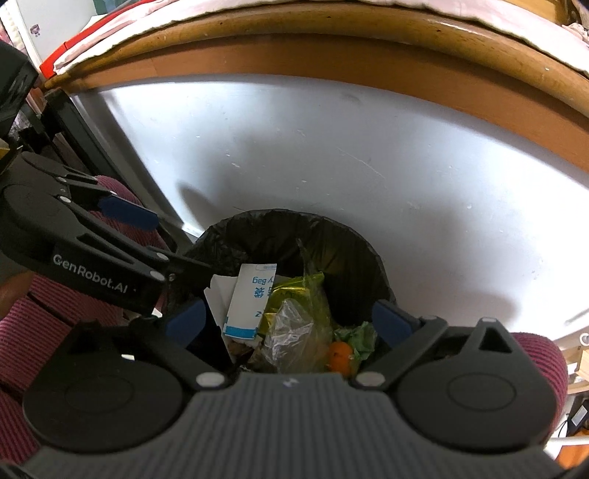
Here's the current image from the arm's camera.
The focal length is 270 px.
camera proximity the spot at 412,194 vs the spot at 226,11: the spot at 226,11
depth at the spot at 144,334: 7.2 centimetres
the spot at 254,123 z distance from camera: 29.9 centimetres
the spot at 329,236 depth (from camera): 34.0 centimetres
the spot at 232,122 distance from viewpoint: 31.5 centimetres
